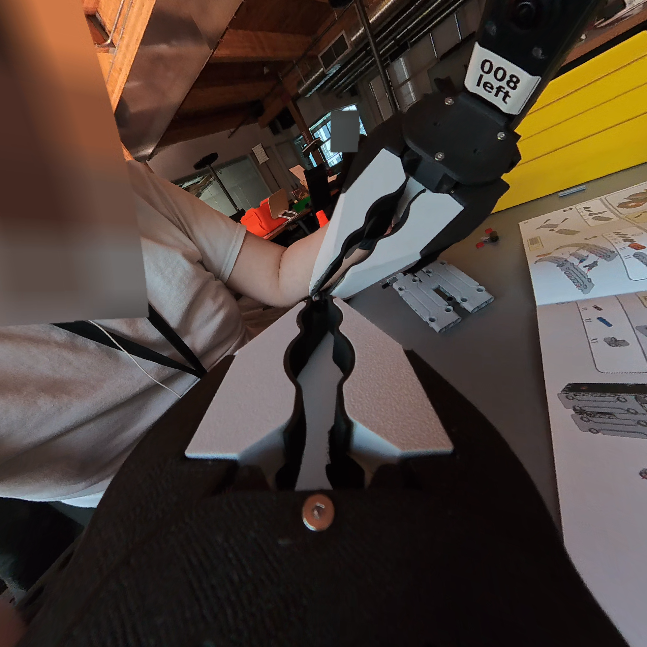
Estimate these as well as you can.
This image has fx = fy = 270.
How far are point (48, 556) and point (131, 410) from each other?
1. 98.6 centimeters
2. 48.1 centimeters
2
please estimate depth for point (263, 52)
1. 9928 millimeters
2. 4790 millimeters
2
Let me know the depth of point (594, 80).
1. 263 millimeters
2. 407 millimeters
1
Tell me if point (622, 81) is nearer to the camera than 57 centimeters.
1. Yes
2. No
1
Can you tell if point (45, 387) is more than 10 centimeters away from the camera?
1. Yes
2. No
1
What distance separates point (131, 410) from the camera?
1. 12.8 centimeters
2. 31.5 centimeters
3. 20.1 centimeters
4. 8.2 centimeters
2
